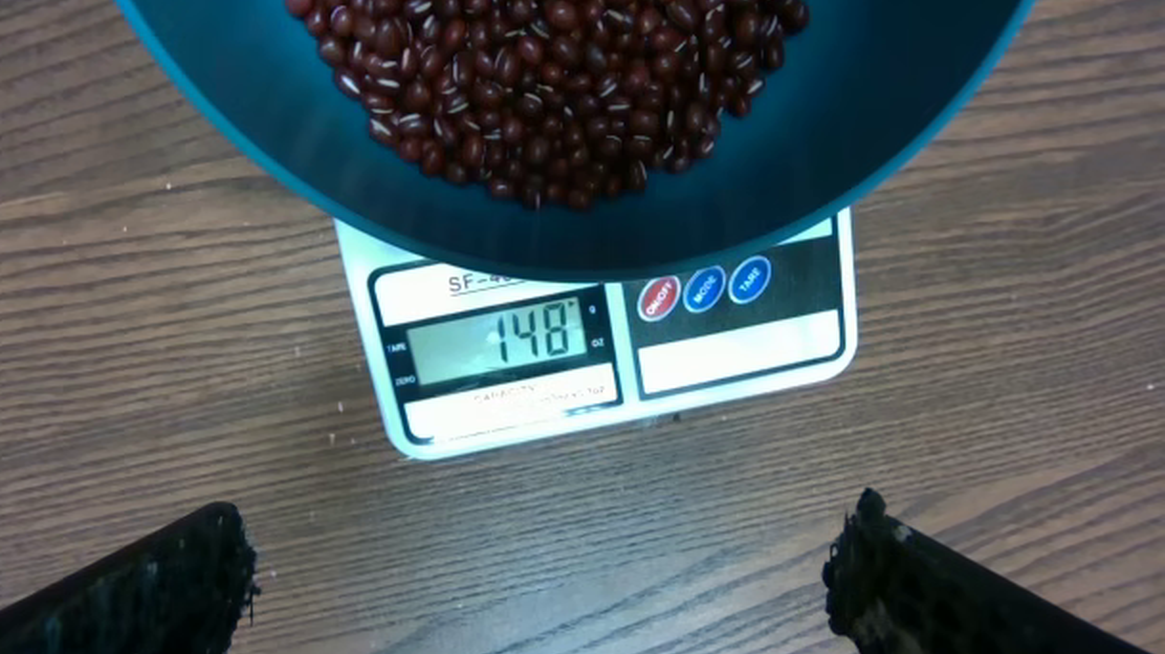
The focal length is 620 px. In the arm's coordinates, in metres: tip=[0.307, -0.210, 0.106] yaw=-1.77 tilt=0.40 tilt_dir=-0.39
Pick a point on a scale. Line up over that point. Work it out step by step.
Scale: pixel (517, 360)
Spot straight below the gripper: (527, 408)
Gap right in the picture: about -0.003 m
Gap up in the picture: about 0.015 m
Picture right, in the arm's axes = (cos(yaw), sin(yaw)) = (cos(-1.77), sin(-1.77)) = (-0.198, -0.980)
Picture up, in the arm's axes = (-sin(yaw), cos(yaw)) = (0.980, -0.198)
Move = gap right * picture right + gap up * picture up = -0.003 * (-0.198, -0.980) + 0.015 * (0.980, -0.198) = (0.015, 0.000) m
Target = tip + move = (0.307, -0.210) + (0.015, 0.000) = (0.322, -0.210) m
Length of the move = sqrt(0.015^2 + 0.000^2) = 0.015 m
Lined up to begin with (within 0.02 m)? 0.015 < 0.02, so yes
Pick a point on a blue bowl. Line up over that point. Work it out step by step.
Blue bowl: pixel (894, 52)
Spot straight below the gripper: (527, 408)
Gap right in the picture: about 0.072 m
Gap up in the picture: about 0.087 m
Picture right, in the arm's axes = (cos(yaw), sin(yaw)) = (cos(-1.77), sin(-1.77)) = (-0.198, -0.980)
Picture up, in the arm's axes = (-sin(yaw), cos(yaw)) = (0.980, -0.198)
Move = gap right * picture right + gap up * picture up = 0.072 * (-0.198, -0.980) + 0.087 * (0.980, -0.198) = (0.071, -0.088) m
Target = tip + move = (0.307, -0.210) + (0.071, -0.088) = (0.378, -0.298) m
Length of the move = sqrt(0.071^2 + (-0.088)^2) = 0.113 m
Lined up to begin with (within 0.02 m)? 0.113 >= 0.02, so no
